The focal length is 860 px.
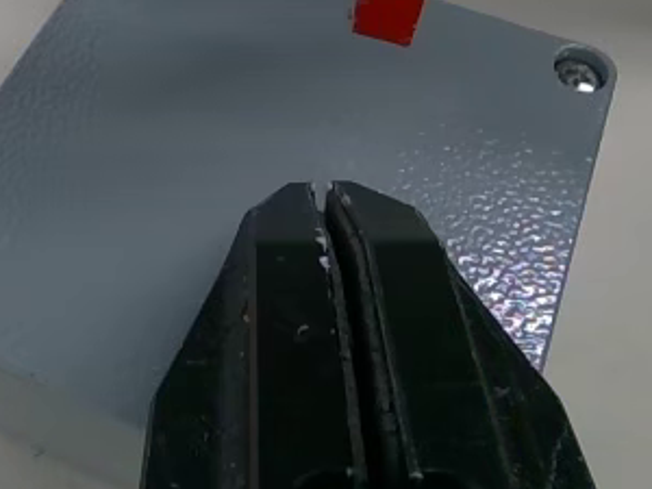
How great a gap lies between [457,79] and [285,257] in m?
0.045

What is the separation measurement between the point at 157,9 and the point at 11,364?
48 mm

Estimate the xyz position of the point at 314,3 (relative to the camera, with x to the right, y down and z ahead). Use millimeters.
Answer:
(-1, -30, 104)

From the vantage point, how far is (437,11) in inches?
4.45

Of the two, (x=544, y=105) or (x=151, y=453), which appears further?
(x=544, y=105)

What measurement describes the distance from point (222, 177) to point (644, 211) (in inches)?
3.07

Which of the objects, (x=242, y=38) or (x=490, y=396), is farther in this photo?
(x=242, y=38)

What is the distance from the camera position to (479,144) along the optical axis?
0.360 ft

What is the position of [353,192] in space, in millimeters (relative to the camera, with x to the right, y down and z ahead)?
(3, -6, 97)

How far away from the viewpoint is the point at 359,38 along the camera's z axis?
0.103 m

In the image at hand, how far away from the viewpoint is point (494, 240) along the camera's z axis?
0.104 metres

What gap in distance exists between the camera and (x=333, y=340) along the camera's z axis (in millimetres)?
69

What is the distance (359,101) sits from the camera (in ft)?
0.330

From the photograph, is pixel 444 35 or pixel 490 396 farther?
pixel 444 35

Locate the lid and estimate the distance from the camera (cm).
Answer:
(196, 146), 9.5 cm

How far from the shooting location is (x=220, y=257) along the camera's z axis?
90 mm

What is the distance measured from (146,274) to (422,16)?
0.052 metres

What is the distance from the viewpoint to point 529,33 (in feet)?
0.383
